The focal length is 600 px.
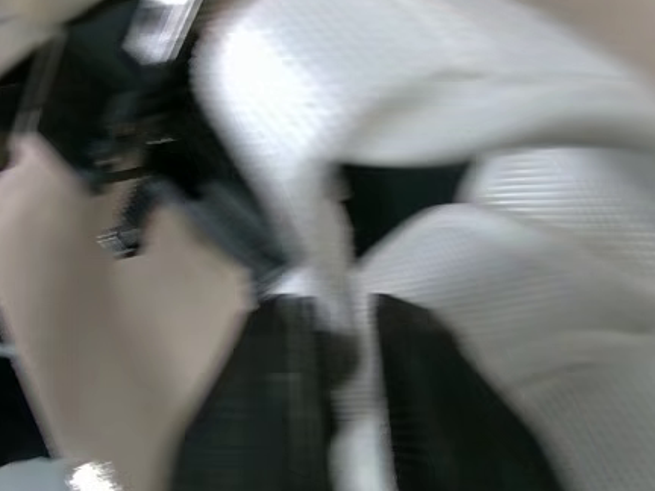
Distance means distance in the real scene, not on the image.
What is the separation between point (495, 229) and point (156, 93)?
93 millimetres

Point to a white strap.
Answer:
(326,129)

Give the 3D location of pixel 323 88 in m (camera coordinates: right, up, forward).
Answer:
(-0.001, 0.020, 0.078)

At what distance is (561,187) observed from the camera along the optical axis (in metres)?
0.117

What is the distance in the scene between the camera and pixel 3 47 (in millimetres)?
130

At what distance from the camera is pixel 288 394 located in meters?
0.070

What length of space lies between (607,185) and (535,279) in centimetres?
2.2

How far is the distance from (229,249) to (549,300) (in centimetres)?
8.4

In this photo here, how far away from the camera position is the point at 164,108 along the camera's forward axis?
16.1 centimetres

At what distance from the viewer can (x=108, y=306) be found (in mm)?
244

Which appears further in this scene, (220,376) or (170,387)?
(170,387)

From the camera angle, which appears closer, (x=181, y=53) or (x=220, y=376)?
(x=220, y=376)

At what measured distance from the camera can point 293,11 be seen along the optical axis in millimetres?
85

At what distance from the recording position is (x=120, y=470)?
0.761ft

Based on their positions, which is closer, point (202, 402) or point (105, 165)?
point (202, 402)

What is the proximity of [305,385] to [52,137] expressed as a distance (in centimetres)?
12.8

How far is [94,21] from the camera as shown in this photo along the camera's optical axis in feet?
0.508

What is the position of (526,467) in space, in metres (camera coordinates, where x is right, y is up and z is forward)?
(0.021, -0.024, 0.066)
